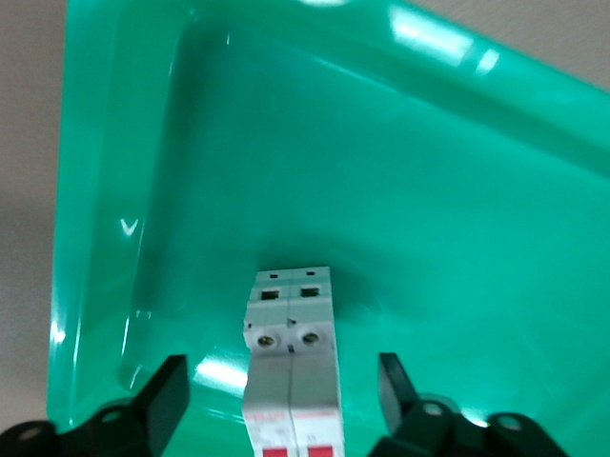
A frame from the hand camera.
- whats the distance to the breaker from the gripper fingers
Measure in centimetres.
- about 3.0cm
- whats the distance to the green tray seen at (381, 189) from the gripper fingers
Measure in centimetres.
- about 8.8cm
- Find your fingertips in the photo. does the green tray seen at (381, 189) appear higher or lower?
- higher
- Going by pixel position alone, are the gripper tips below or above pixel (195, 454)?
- above
